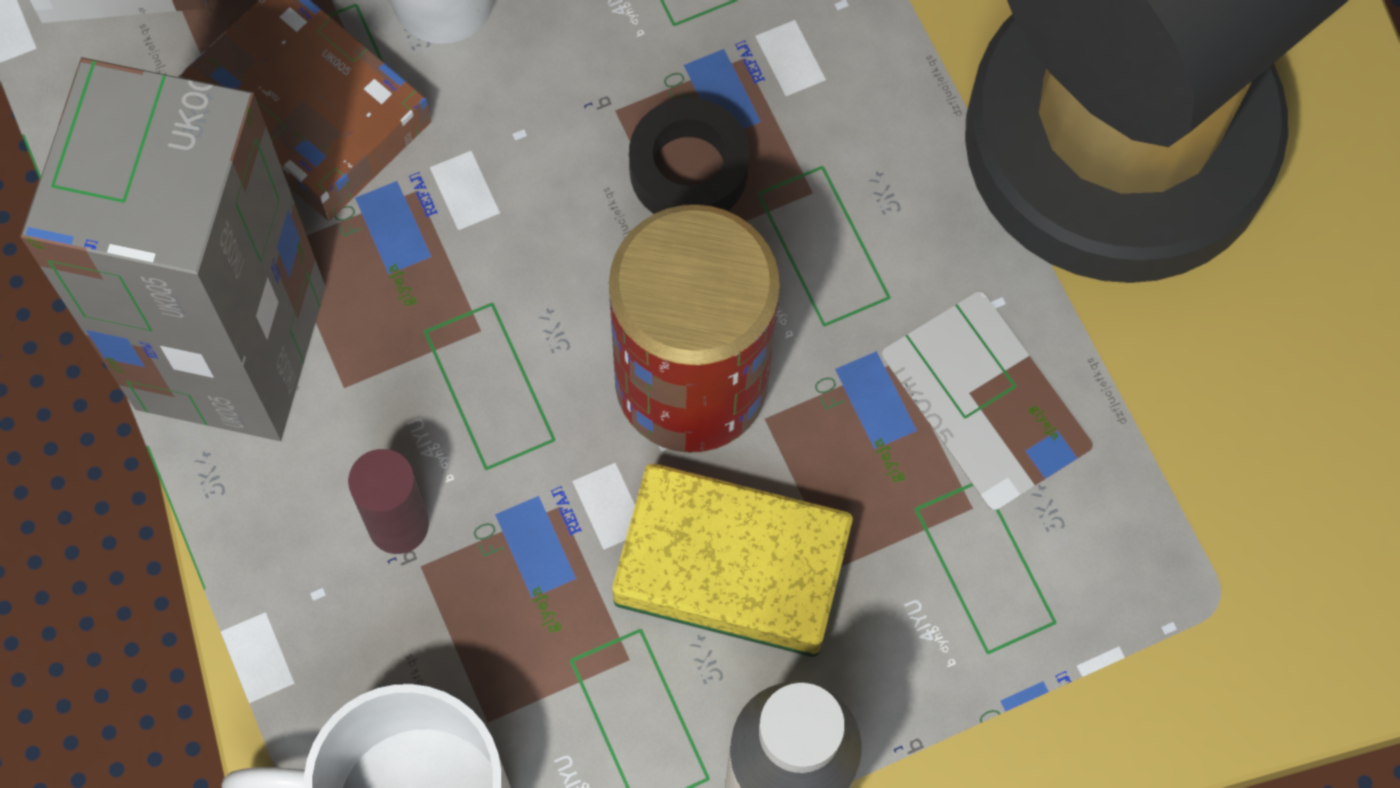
<question>I want to know how far the card near (987, 400) is from the camera. (in mm)</question>
<answer>1046 mm</answer>
<question>What is the depth value of the spot at pixel (275, 125) in mm?</question>
<answer>1056 mm</answer>
<question>Identify the one closer to the camera: the spot at pixel (65, 85) or the can near (692, 326).</question>
<answer>the can near (692, 326)</answer>
<question>Find out if the spot at pixel (455, 181) is farther than 600 mm from the camera
(Y/N)</question>
<answer>Y</answer>
<question>How far off is the box near (178, 246) from whoever took this picture in mm?</question>
<answer>854 mm</answer>
<question>Work out how far the cylinder near (389, 501) is from the camera's viewpoint. (in mm)</question>
<answer>961 mm</answer>
